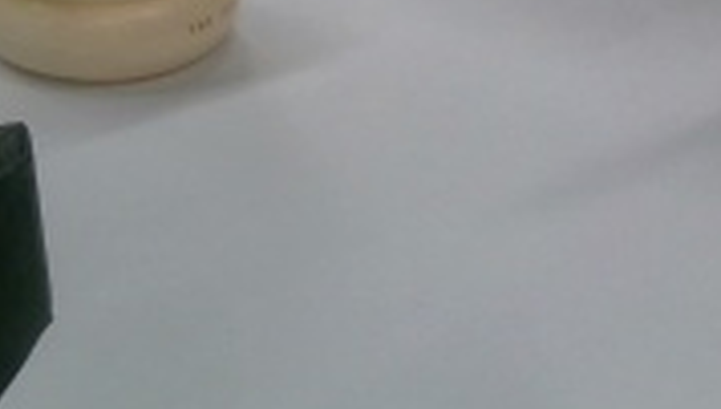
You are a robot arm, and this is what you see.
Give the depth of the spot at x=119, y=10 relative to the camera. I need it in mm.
300
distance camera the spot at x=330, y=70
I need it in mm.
343
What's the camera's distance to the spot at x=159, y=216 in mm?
267
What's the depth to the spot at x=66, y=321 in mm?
231
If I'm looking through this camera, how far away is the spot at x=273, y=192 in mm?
281
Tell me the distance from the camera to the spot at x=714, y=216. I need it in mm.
295
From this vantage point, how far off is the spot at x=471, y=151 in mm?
310
